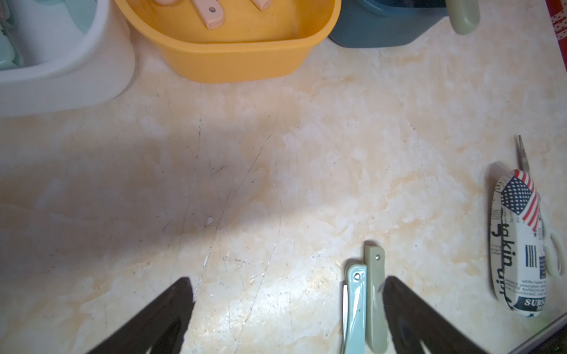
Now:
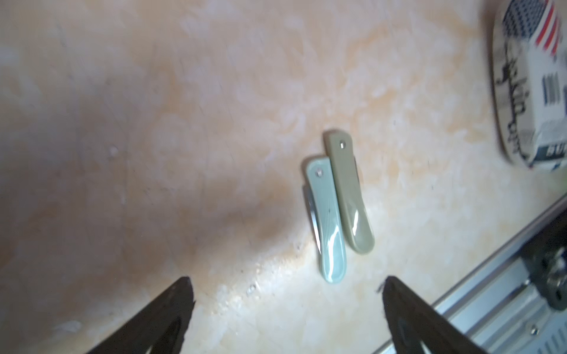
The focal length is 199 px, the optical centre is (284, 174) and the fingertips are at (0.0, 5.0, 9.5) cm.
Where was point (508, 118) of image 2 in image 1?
[498, 264]
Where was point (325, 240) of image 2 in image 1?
[350, 334]
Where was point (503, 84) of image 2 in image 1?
[496, 237]
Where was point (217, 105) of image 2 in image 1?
[293, 202]
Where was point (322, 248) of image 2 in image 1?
[346, 339]
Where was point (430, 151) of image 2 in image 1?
[438, 275]
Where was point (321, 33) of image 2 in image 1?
[376, 166]
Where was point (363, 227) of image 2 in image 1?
[382, 331]
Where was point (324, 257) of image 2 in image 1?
[347, 348]
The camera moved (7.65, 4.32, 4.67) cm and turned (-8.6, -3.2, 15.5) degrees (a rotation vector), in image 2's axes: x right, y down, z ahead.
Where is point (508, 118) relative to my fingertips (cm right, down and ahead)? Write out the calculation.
Match in image 1: (498, 264)
Lens distortion: small, but non-square pixels can throw off triangulation
Estimated depth ≈ 19.3 cm
Right of the camera ≈ 21.8 cm
Down from the camera ≈ -5.2 cm
From the fingertips = (right, down, depth) − fingertips = (21.8, -5.2, 19.3) − (0.0, 5.0, 9.5) = (21.8, -10.2, 9.8) cm
Between the fingers? no
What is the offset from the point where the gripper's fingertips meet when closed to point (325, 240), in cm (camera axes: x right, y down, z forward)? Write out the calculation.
Match in image 1: (350, 334)
Lens distortion: small
Corrected for the turn = (350, 334) rotated by (8.6, 3.2, -15.5) degrees = (390, 271)
Shift in x = 390 − 325 = 65 px
Pixels from centre = 390 − 284 = 106 px
Depth = (focal length × move right − pixels from centre × move ahead) / shift = (199 × 7.65 − 106 × 4.67) / 65 = (1522.35 − 495.02) / 65 = 1027.33 / 65 = 15.8 cm
Right of the camera ≈ 3.2 cm
Down from the camera ≈ 4.9 cm
From the fingertips = (right, down, depth) − fingertips = (3.2, 4.9, 15.8) − (0.0, 5.0, 9.5) = (3.2, -0.1, 6.3) cm
Between the fingers? no
